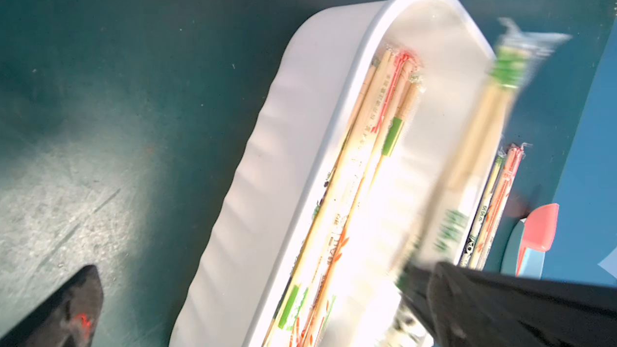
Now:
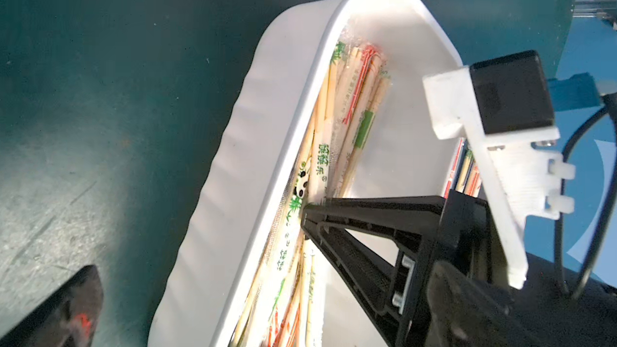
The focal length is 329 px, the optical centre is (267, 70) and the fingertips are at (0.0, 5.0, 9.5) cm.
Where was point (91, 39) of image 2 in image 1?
[116, 46]
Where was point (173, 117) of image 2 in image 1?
[198, 124]
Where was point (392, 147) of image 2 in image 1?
[421, 156]
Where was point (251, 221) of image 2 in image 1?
[281, 232]
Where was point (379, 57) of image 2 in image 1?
[412, 63]
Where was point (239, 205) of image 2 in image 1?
[265, 221]
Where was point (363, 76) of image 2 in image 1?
[395, 82]
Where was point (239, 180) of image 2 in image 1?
[262, 191]
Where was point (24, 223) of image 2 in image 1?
[49, 231]
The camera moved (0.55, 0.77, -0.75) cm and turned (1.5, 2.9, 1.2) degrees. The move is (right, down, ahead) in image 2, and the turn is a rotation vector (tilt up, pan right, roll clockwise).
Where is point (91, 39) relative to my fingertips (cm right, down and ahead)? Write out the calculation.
Same point in image 1: (116, 46)
Lens distortion: small
With the camera's turn undone = (116, 46) rotated by (-1.5, -2.9, -1.2) degrees = (95, 58)
Parallax in y = 58 - 39 = 19 px
Pixels from centre = 58 - 70 = -12 px
Depth = (focal length * move down - pixels from centre * move ahead) / parallax = (329 * 0.77 - (-12) * (-0.75)) / 19 = (253.33 - 9) / 19 = 244.33 / 19 = 12.9 cm
Right of the camera = (x - centre x) * depth / focal length = (91 - 267) * 12.9 / 329 = -6.9 cm
Down from the camera = (y - centre y) * depth / focal length = (39 - 70) * 12.9 / 329 = -1.2 cm
From the fingertips = (right, down, depth) - fingertips = (-6.9, -1.2, 12.9) - (0.0, 5.0, 9.5) = (-6.9, -6.2, 3.4) cm
Would closing now pinch that exact spot? no
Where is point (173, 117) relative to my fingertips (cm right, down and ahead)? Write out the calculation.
Same point in image 1: (198, 124)
Lens distortion: small
With the camera's turn undone = (198, 124) rotated by (-1.5, -2.9, -1.2) degrees = (181, 135)
Parallax in y = 135 - 117 = 18 px
Pixels from centre = 135 - 70 = 65 px
Depth = (focal length * move down - pixels from centre * move ahead) / parallax = (329 * 0.77 - 65 * (-0.75)) / 18 = (253.33 - (-48.75)) / 18 = 302.08 / 18 = 16.8 cm
Right of the camera ~ -4.8 cm
Down from the camera ~ 2.2 cm
From the fingertips = (right, down, depth) - fingertips = (-4.8, 2.2, 16.8) - (0.0, 5.0, 9.5) = (-4.8, -2.8, 7.3) cm
Would closing now pinch that exact spot? no
